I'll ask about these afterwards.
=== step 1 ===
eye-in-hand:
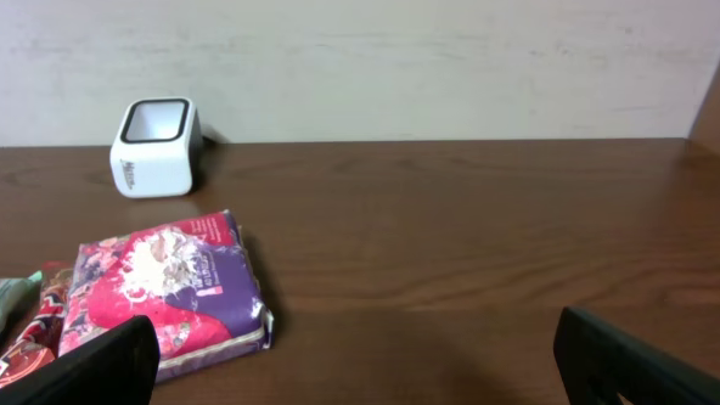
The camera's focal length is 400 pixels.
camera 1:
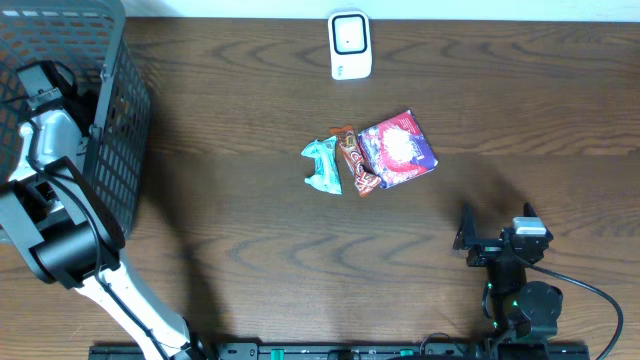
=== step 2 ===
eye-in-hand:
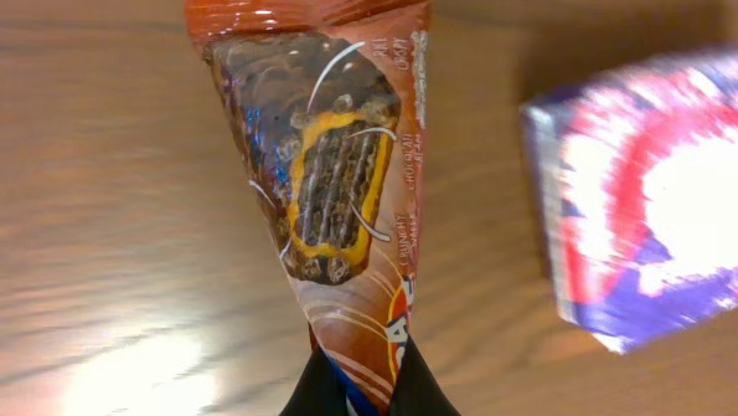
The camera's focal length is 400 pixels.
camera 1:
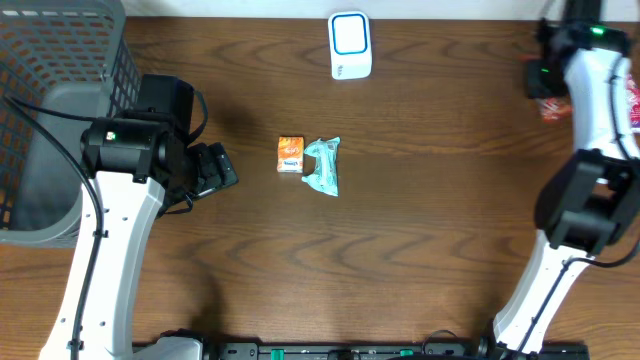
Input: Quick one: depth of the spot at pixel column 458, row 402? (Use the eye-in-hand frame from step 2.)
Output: Roughly 23 cm from the viewpoint.
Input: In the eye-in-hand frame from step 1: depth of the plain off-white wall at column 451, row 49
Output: Roughly 55 cm from the viewpoint.
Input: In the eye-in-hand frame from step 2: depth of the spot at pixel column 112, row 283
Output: 18 cm from the camera.
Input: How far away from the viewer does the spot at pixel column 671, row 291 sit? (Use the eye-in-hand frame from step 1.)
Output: Depth: 34 cm.
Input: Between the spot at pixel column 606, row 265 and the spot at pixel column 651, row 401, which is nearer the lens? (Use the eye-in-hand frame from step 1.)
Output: the spot at pixel column 651, row 401
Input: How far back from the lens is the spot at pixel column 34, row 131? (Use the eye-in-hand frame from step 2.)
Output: Depth: 16 cm.
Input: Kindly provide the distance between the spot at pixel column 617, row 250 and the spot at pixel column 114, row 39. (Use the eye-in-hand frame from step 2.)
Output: I get 24 cm.
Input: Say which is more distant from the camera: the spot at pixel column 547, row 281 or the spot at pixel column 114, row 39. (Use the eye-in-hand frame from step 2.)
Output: I think the spot at pixel column 547, row 281.
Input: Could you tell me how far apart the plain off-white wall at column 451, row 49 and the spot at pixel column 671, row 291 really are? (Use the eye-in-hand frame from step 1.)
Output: About 39 cm.
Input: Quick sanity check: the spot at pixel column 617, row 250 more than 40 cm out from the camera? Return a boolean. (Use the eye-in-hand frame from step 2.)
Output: False
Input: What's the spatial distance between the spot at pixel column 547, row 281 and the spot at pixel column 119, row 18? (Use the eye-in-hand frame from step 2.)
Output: approx 26 cm
